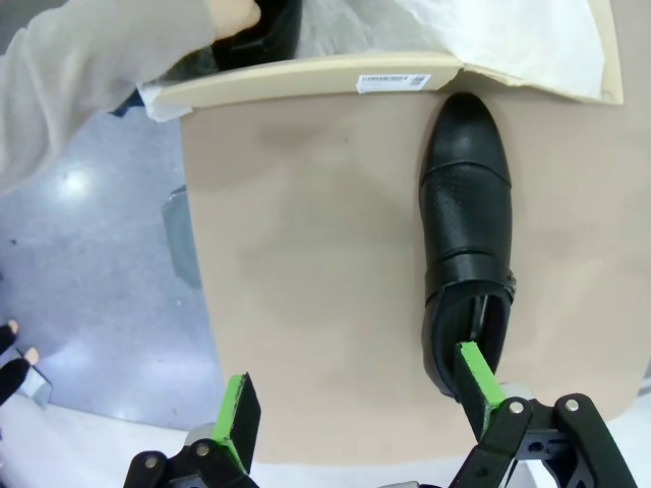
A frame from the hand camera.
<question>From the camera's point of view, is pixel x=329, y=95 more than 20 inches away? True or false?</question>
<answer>false</answer>
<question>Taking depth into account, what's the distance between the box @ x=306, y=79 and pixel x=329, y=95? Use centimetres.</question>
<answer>Best guess: 8.4 centimetres.</answer>
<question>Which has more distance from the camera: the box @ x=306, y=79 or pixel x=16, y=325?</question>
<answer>Farther: pixel x=16, y=325</answer>
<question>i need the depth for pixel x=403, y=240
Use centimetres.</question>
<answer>Around 34.9 centimetres.</answer>
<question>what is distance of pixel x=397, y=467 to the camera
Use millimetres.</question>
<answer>About 449 millimetres from the camera.</answer>
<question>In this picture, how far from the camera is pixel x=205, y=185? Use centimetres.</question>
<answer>Looks like 34.3 centimetres.</answer>
